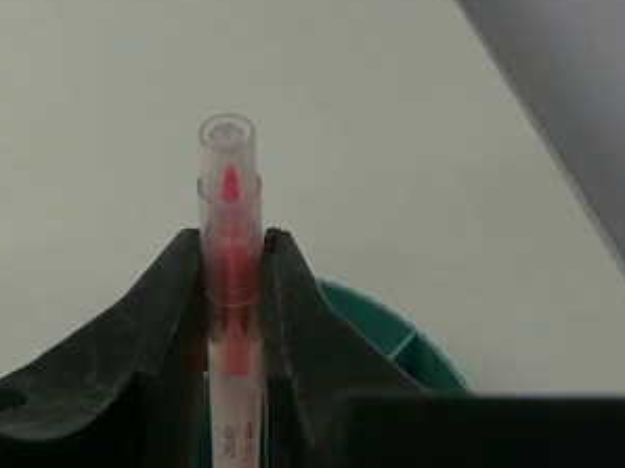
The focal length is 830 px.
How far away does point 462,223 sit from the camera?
41.2 cm

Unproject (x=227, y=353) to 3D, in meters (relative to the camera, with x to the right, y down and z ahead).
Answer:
(-0.015, 0.020, 0.145)

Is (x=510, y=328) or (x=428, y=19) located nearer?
(x=510, y=328)

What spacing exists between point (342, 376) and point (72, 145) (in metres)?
0.373

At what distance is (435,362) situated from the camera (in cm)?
27.1

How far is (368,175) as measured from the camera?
0.425 metres

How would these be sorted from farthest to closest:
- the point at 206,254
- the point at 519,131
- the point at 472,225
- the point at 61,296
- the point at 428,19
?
the point at 428,19
the point at 519,131
the point at 472,225
the point at 61,296
the point at 206,254

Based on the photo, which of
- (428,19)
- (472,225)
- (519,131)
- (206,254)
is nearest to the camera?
(206,254)

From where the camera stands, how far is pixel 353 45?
0.475 metres

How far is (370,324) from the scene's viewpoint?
0.930 feet

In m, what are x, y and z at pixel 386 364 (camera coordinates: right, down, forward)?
(0.008, 0.013, 0.088)

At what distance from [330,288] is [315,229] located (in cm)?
12.3

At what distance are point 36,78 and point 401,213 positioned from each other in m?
0.218

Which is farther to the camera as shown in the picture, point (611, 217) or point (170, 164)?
point (611, 217)

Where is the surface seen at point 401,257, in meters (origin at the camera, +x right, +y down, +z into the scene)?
(0.042, 0.010, 0.401)

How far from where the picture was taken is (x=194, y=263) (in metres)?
0.127

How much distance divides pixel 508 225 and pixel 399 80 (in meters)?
0.106

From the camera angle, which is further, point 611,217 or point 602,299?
point 611,217

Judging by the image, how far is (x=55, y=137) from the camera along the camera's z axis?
43.1 cm

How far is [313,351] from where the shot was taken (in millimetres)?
92

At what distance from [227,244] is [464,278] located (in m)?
0.279

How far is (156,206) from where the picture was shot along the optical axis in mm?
411

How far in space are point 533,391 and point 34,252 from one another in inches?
9.34
